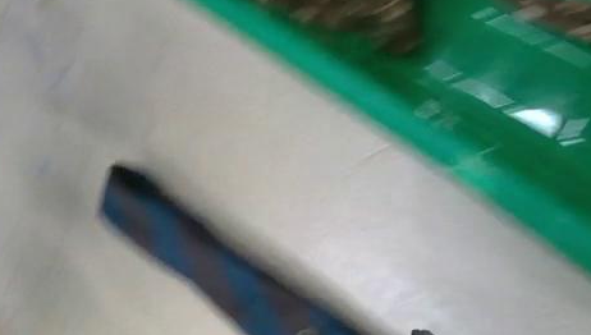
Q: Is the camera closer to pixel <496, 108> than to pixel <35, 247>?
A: Yes.
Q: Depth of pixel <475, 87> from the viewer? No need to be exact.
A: ~214 millimeters.
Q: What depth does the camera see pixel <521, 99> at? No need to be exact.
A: ~201 millimeters.
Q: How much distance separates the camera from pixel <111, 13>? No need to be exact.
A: ~397 millimeters.
